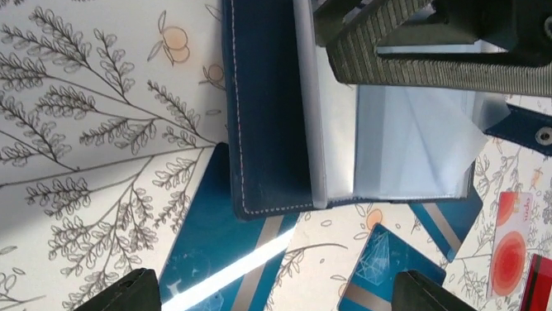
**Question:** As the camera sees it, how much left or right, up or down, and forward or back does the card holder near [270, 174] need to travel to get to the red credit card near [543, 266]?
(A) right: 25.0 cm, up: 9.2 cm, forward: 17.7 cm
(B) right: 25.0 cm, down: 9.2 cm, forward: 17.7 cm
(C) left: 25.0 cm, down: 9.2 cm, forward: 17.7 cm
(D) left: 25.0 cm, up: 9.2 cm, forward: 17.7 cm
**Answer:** (B) right: 25.0 cm, down: 9.2 cm, forward: 17.7 cm

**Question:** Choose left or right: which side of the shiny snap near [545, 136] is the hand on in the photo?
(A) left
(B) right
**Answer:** (A) left

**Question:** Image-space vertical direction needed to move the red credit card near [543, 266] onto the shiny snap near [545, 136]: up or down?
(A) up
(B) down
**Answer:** (A) up

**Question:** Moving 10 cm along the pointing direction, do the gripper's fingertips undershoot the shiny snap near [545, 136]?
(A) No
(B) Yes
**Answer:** (A) No

